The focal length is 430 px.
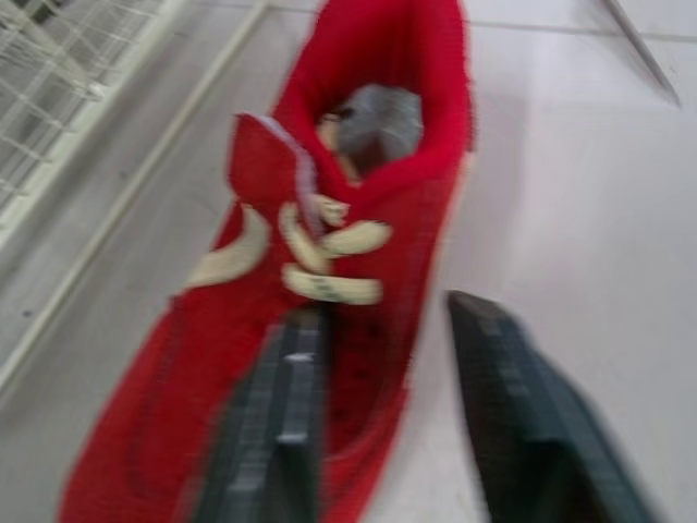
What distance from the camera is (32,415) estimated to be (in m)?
0.151

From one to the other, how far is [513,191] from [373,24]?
6.9 cm

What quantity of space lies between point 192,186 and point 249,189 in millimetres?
69

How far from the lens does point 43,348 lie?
158mm

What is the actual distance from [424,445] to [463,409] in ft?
0.126

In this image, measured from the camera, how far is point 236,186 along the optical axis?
0.374ft

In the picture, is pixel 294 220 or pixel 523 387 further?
pixel 294 220

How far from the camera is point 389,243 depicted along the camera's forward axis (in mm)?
90

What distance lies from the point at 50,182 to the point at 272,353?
0.145 meters

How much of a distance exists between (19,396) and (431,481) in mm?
148

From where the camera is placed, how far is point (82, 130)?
0.167 m

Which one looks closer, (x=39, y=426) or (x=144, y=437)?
(x=144, y=437)

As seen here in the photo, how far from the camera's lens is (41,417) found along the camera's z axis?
0.491ft

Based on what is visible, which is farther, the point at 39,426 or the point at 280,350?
the point at 39,426

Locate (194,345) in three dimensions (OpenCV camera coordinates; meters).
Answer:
(-0.040, 0.022, 0.111)

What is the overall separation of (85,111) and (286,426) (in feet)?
0.553

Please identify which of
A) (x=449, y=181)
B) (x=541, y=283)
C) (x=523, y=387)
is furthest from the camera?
(x=541, y=283)

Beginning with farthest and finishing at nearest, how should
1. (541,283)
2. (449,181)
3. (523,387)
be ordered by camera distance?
(541,283), (449,181), (523,387)

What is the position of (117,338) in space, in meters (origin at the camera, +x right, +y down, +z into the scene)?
(-0.084, 0.027, 0.155)

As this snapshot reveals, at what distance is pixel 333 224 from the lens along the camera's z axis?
0.094 metres

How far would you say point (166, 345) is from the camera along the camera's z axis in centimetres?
11.4

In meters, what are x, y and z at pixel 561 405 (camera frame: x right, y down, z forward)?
(0.032, 0.021, 0.063)

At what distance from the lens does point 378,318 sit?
0.307 ft
